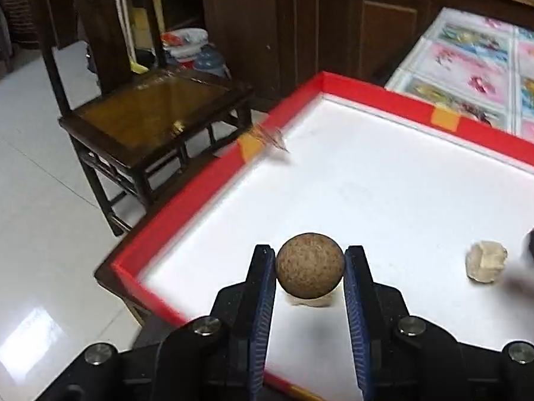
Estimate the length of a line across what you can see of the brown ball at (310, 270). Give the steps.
Actual span ≈ 2.2 cm
Edge pixels: (310, 233), (310, 298)
Span in the image = 298 − 233 = 65 px
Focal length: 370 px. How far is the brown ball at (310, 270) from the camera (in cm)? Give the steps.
Distance from the camera = focal length × actual span ÷ span in the image = 370 × 2.2 ÷ 65 = 12.5 cm
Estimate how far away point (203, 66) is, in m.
1.620
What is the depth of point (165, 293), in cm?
19.4
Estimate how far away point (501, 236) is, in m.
0.238
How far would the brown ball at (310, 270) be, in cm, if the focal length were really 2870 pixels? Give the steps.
Distance from the camera = focal length × actual span ÷ span in the image = 2870 × 2.2 ÷ 65 = 97.1 cm
